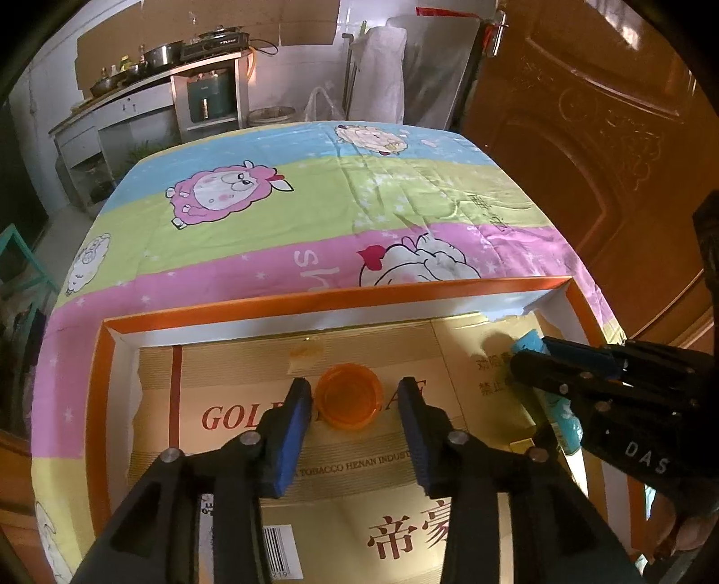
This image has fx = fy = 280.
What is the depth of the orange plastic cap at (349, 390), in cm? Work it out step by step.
Physical span ≈ 3.1 cm
Endpoints: (349, 363), (349, 431)
Span in the image = 431 − 363 = 68 px
Depth = focal length × physical span ÷ span in the image = 280 × 3.1 ÷ 68 = 12.8 cm
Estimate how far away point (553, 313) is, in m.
0.164
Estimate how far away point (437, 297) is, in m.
0.141
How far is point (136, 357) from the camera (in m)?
0.122
